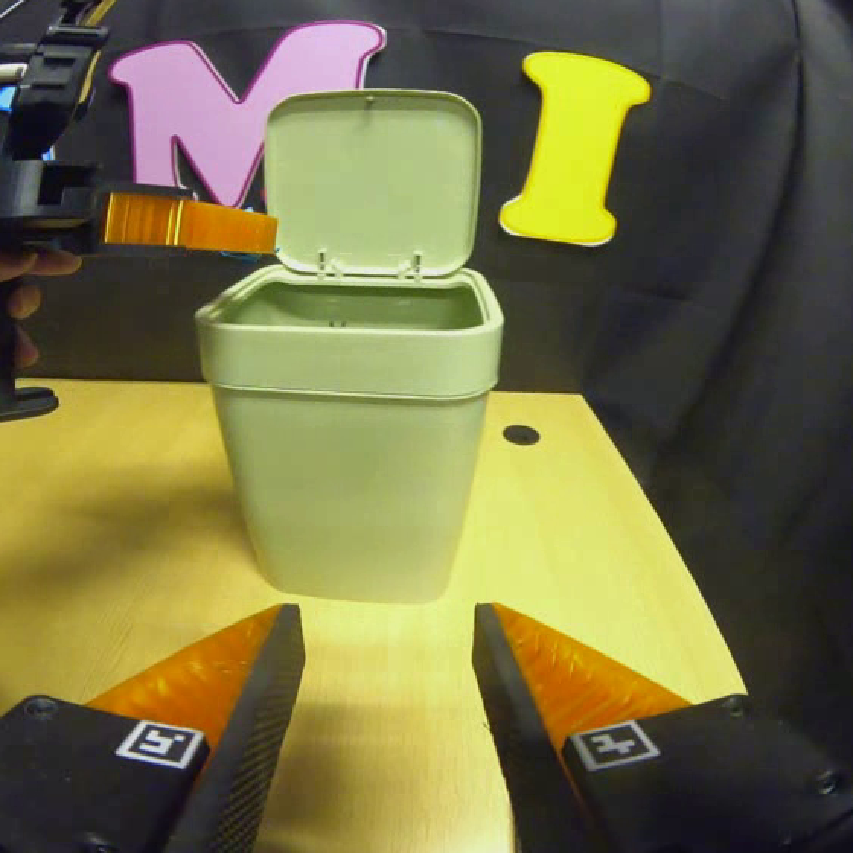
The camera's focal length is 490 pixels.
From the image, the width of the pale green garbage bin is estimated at 18.9 cm.
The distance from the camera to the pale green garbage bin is 28.0 cm.
